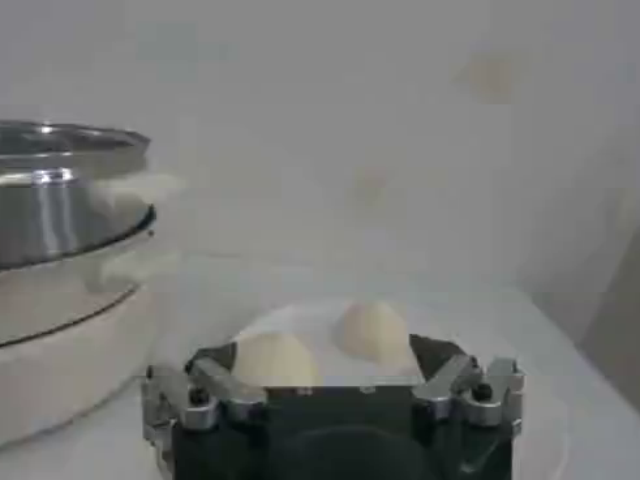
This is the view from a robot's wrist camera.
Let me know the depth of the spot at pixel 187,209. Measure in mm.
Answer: about 705 mm
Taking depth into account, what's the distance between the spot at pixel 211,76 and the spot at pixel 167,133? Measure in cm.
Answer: about 11.9 cm
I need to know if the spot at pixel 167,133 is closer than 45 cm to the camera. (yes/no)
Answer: no
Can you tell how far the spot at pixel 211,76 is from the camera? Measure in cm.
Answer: about 64.5 cm
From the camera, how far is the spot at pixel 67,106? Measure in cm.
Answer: about 67.7 cm
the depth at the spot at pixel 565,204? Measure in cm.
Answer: about 68.2 cm
